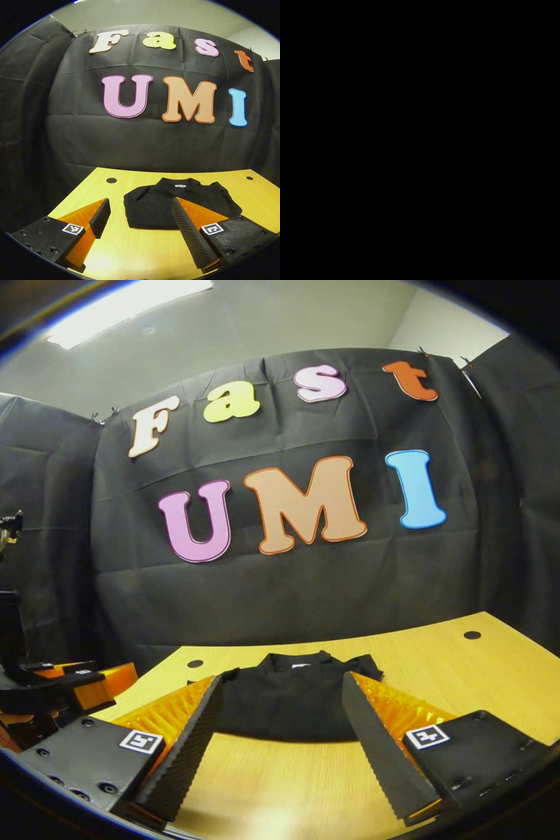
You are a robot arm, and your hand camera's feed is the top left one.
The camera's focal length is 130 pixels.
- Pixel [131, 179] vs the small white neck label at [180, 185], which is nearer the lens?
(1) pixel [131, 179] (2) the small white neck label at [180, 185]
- (2)
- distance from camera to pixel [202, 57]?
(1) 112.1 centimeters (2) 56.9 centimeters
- (2)
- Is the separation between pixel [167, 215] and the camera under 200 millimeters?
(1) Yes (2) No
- (2)
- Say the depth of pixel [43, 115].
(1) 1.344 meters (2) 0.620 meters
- (2)
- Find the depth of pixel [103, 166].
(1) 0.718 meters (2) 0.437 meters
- (1)
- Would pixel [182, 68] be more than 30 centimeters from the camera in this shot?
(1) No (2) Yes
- (2)
